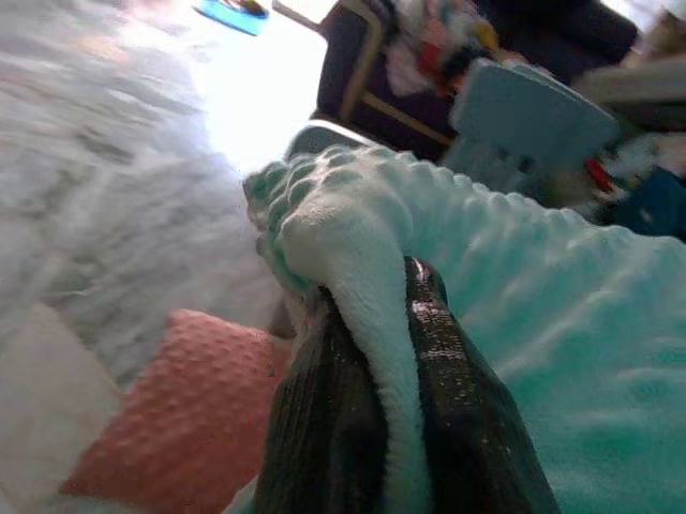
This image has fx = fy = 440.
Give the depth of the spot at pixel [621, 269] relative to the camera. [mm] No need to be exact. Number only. 126
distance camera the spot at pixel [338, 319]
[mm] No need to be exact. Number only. 66
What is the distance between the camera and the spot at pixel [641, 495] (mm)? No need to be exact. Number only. 79
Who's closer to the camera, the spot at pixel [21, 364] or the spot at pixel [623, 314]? spot at pixel [623, 314]
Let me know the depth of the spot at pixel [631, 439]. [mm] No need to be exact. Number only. 84
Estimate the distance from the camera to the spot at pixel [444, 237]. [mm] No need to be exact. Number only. 121
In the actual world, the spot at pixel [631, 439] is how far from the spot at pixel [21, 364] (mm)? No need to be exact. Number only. 937
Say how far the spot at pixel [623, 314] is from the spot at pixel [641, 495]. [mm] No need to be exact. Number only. 46
